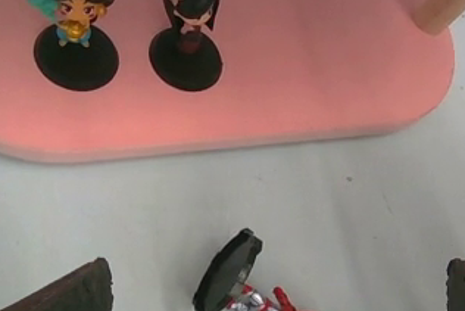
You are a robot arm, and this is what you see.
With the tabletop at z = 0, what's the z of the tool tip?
19.9 cm
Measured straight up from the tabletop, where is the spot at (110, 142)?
2.5 cm
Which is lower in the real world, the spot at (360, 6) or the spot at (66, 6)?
the spot at (360, 6)
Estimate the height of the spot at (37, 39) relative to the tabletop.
2.9 cm
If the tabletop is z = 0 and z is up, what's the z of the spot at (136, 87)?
2.6 cm
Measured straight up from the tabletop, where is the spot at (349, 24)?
2.9 cm
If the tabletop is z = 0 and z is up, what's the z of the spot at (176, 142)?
2.4 cm
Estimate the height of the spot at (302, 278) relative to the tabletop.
0.0 cm
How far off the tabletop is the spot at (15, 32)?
2.7 cm
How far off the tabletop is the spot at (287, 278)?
0.0 cm
